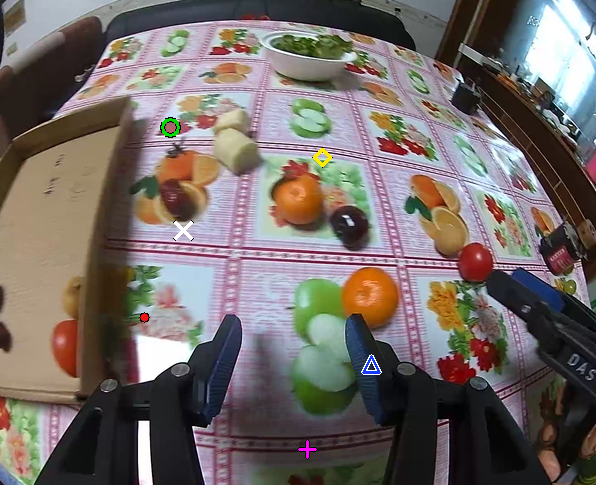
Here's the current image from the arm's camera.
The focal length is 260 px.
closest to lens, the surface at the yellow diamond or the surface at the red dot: The surface at the red dot.
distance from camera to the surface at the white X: 17.4 cm.
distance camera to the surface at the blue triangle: 8.0 cm.
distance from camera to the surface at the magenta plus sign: 10.8 cm.
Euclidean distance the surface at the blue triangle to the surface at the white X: 15.4 cm.
